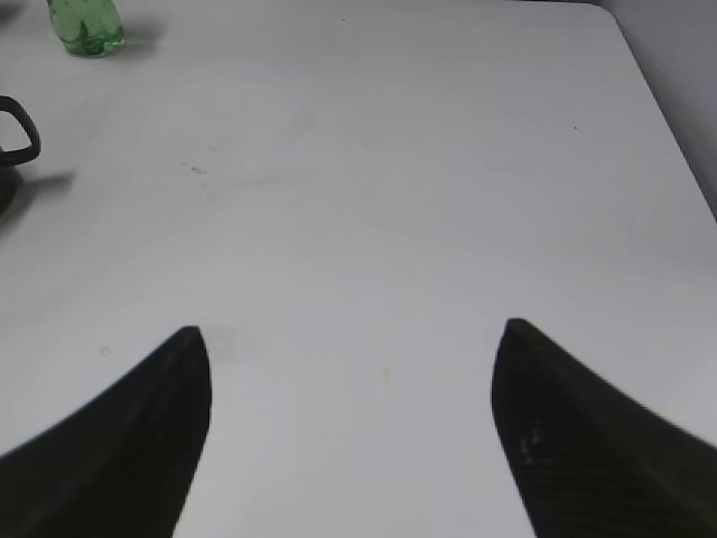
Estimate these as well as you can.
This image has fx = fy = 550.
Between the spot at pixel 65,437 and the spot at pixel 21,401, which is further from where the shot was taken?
the spot at pixel 21,401
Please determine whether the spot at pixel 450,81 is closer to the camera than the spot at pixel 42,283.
no
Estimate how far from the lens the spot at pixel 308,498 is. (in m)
0.294 m
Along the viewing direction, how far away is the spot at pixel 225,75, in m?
0.518 m
